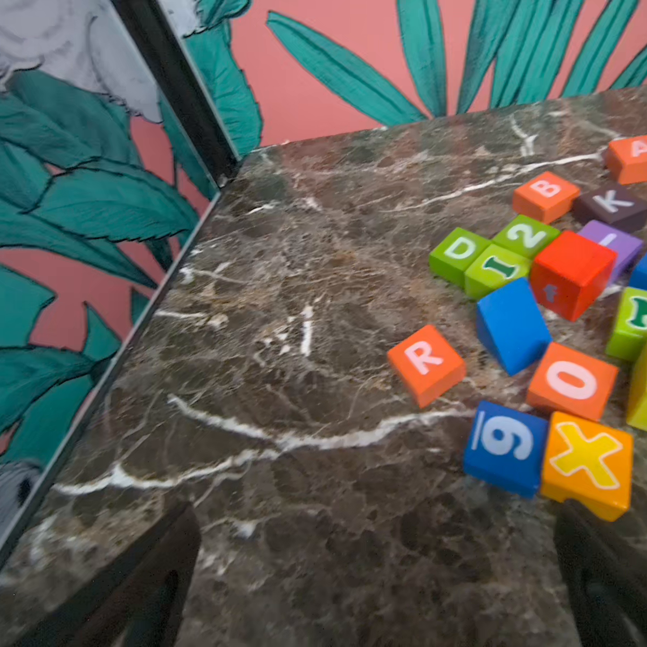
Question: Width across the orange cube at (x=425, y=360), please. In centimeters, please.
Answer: 3.0 centimetres

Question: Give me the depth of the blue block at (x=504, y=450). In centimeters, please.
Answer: 15.2 centimetres

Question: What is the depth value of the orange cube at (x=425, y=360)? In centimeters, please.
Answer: 18.6 centimetres

